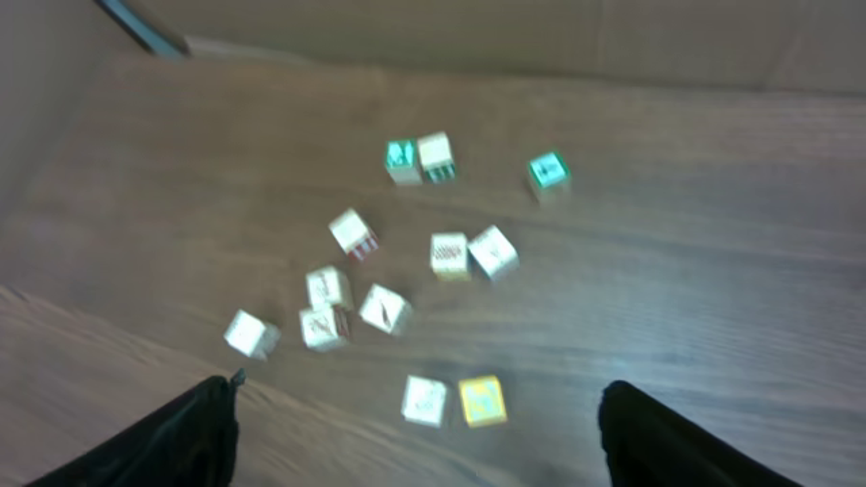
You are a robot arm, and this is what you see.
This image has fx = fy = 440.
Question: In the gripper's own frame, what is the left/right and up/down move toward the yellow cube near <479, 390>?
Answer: Right by 3.7cm, then down by 17.0cm

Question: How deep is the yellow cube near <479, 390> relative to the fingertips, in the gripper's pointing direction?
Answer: 18.5cm

